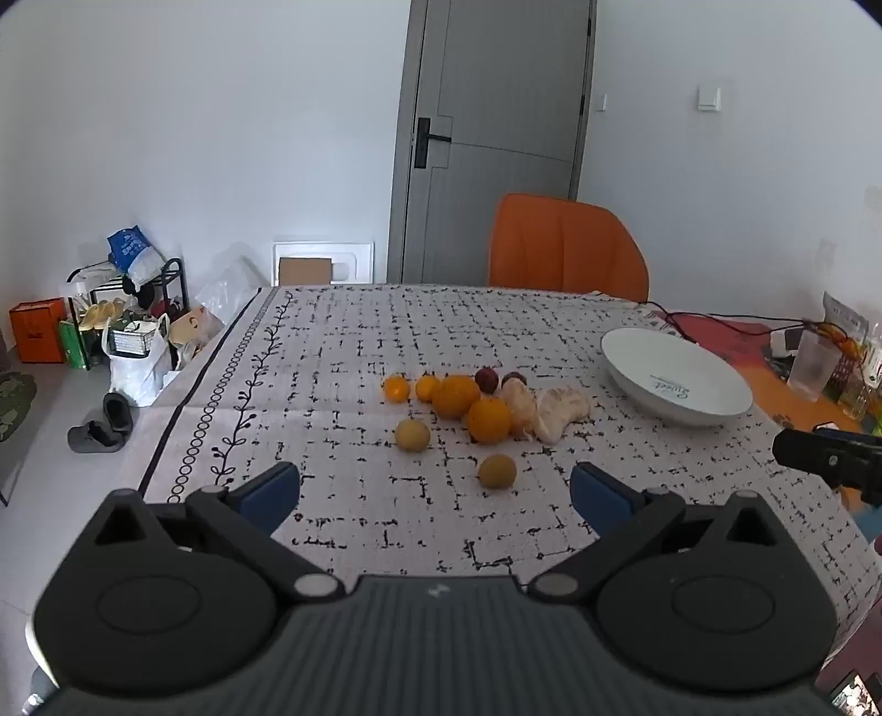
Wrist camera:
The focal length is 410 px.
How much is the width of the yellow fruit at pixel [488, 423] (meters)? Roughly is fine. 0.04 meters
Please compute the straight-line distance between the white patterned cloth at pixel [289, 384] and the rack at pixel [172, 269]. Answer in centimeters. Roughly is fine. 172 centimeters
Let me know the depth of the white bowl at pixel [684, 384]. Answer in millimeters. 456 millimeters
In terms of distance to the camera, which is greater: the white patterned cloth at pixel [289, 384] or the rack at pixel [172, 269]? the rack
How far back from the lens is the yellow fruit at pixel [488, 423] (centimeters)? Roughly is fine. 33 centimeters
